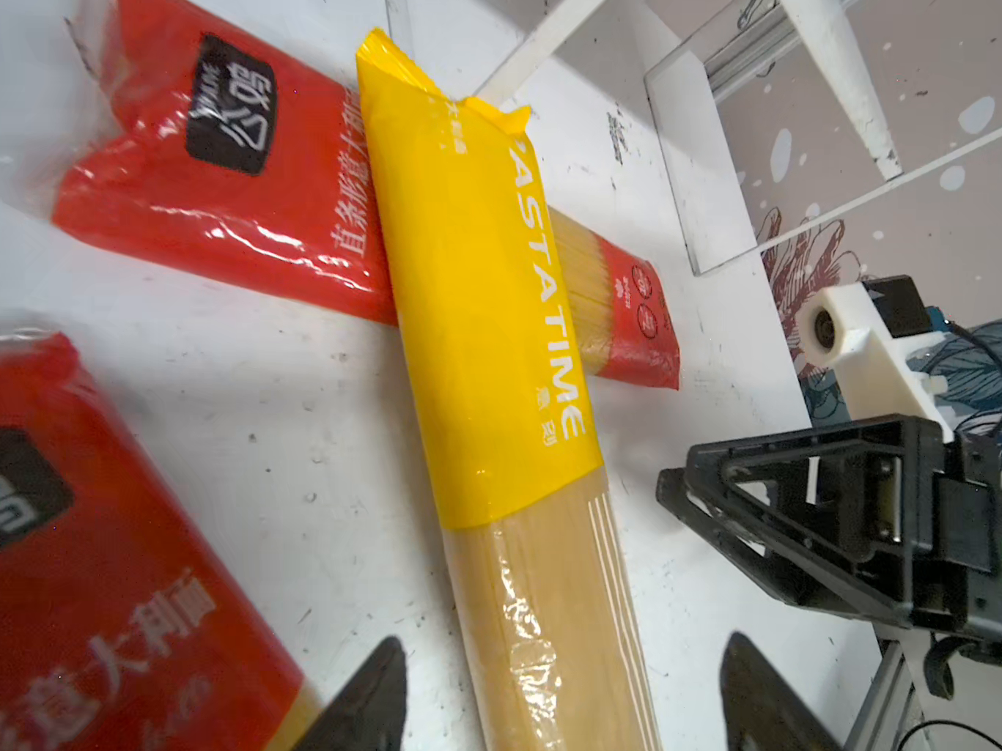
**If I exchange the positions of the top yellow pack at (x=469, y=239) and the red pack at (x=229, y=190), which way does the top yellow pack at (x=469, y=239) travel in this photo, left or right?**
left

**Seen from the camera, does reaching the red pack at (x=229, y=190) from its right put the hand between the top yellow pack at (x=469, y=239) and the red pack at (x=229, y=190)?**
yes

